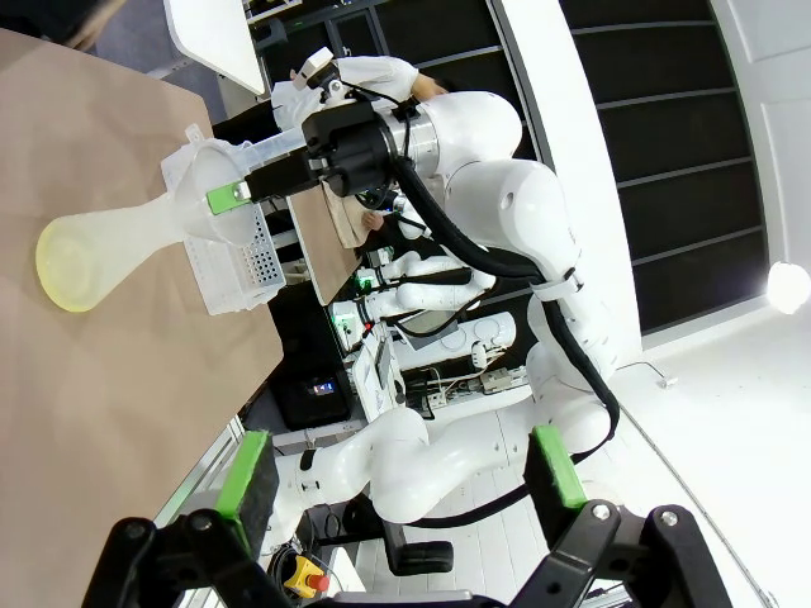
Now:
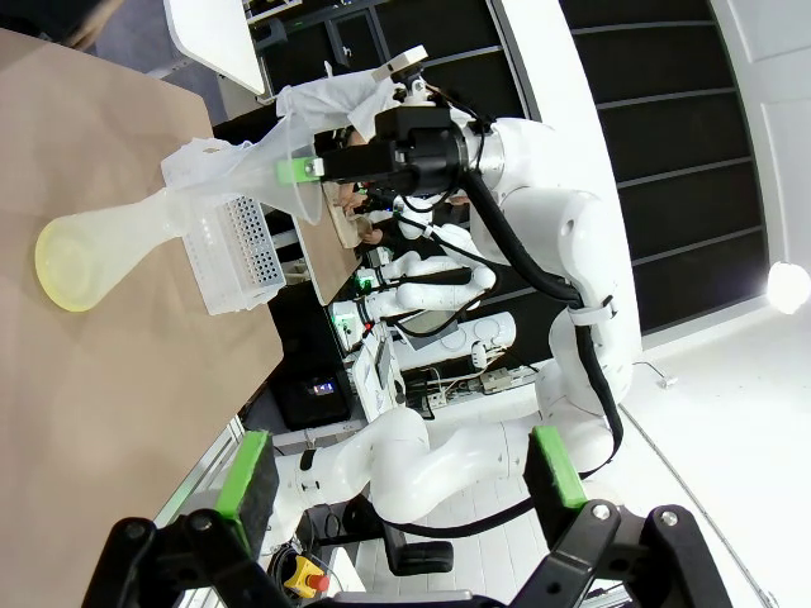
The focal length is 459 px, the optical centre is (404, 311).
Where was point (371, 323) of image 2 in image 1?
[371, 323]
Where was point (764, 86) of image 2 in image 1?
[764, 86]
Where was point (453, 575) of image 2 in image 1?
[452, 575]
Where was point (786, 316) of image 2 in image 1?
[786, 316]
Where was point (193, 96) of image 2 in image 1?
[193, 96]
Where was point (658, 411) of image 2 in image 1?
[658, 410]
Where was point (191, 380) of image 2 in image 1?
[192, 380]
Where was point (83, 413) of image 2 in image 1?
[83, 413]
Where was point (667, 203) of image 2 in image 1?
[667, 203]
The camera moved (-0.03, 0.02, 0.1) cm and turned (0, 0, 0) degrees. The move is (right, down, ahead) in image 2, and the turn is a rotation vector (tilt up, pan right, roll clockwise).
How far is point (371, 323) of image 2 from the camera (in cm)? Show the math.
In image 1: (371, 323)
Lens distortion: small
Without the rotation = (371, 323) rotated by (0, 0, 0) degrees = (371, 323)
Disparity in x = 371 - 371 = 0 px, too small to triangulate
Depth ≈ 195.4 cm
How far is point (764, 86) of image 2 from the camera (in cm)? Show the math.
In image 1: (764, 86)
Lens distortion: too large to triangulate
Depth ≈ 341.0 cm
